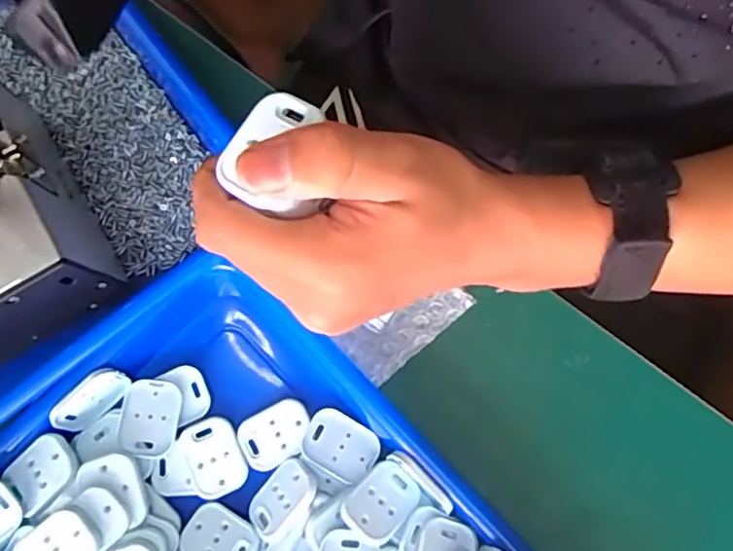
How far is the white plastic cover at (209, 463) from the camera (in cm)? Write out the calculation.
Opposite edges: (200, 421), (228, 493)
Actual size ≈ 4.1 cm
Size in the image = √((228 - 200)² + (493 - 421)²) = 77 px
Focal length ≈ 600 px
Distance from the camera = focal length · actual size / size in the image = 600 · 4.1 / 77 = 31.9 cm
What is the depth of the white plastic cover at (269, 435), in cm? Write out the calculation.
Opposite edges: (243, 453), (309, 417)
Actual size ≈ 4.1 cm
Size in the image = √((309 - 243)² + (453 - 417)²) = 75 px
Distance from the camera = focal length · actual size / size in the image = 600 · 4.1 / 75 = 32.8 cm
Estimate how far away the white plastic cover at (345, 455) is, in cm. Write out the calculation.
Opposite edges: (307, 427), (371, 467)
Actual size ≈ 4.0 cm
Size in the image = √((371 - 307)² + (467 - 427)²) = 75 px
Distance from the camera = focal length · actual size / size in the image = 600 · 4.0 / 75 = 32.0 cm
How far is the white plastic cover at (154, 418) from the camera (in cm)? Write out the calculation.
Opposite edges: (148, 379), (148, 458)
Actual size ≈ 4.2 cm
Size in the image = 458 - 379 = 79 px
Distance from the camera = focal length · actual size / size in the image = 600 · 4.2 / 79 = 31.9 cm
